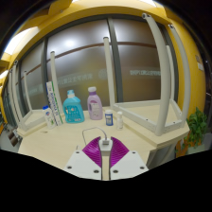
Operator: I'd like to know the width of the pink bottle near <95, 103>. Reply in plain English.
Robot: 0.112 meters
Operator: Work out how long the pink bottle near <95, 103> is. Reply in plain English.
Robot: Somewhere around 0.273 meters.
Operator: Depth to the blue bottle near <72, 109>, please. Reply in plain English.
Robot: 0.636 meters from the camera.
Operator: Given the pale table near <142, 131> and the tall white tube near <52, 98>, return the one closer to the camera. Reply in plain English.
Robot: The pale table sits closer.
